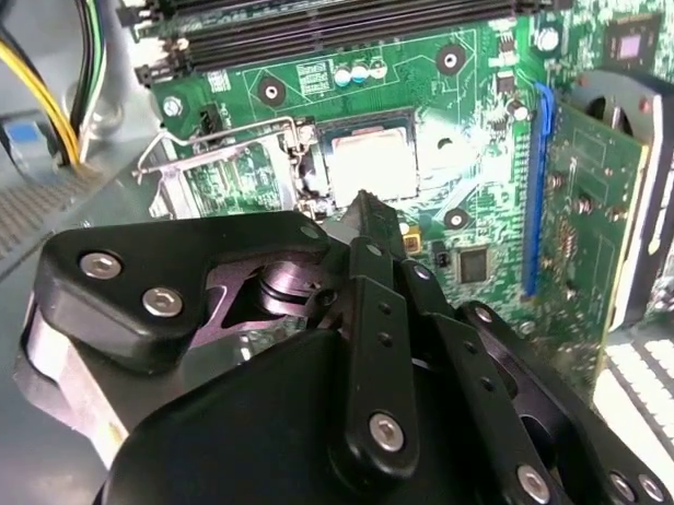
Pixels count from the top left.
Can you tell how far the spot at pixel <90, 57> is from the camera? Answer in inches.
6.6

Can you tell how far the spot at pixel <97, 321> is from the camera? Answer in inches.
2.7

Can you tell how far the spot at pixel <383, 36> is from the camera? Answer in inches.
6.6

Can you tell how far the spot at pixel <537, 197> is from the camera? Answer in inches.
7.7

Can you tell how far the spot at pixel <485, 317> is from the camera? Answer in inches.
4.8

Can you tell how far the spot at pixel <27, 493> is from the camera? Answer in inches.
4.1

